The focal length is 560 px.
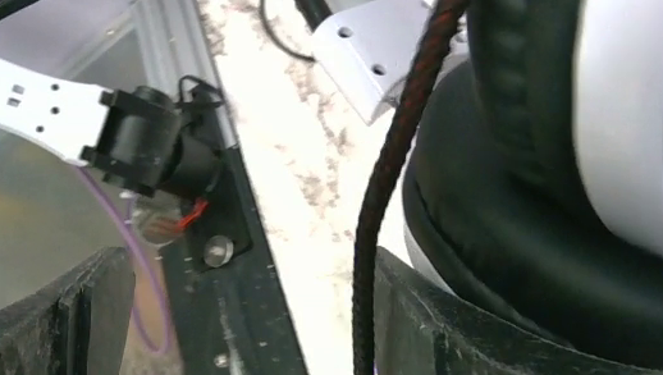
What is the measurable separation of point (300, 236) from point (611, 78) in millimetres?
431

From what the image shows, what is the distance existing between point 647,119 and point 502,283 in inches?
1.59

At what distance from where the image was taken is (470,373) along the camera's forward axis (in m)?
0.073

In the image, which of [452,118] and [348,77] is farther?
[348,77]

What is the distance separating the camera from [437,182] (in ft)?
0.379

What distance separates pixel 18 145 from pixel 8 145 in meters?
0.026

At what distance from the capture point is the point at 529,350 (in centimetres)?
8.2

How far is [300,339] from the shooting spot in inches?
18.47

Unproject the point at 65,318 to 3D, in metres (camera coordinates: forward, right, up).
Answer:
(0.094, -0.047, -0.023)

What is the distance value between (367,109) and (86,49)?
0.691 m

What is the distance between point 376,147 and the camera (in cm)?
48.2

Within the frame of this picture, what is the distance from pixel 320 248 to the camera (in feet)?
1.582

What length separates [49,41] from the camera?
70.4cm

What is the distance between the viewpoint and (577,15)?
71mm

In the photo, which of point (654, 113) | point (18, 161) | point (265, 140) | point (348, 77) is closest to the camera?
point (654, 113)

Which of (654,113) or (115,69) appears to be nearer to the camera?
(654,113)

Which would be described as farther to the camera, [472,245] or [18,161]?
[18,161]

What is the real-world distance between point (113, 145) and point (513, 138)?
0.399 m

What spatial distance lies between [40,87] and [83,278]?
0.351 metres

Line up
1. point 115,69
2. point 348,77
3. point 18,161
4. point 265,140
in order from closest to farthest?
point 348,77 < point 265,140 < point 115,69 < point 18,161

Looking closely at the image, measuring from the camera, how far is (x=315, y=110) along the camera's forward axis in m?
0.521

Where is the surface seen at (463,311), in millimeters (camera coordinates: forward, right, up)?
(99, 22, -21)

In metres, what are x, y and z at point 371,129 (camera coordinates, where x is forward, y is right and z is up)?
(0.489, 0.033, 0.050)
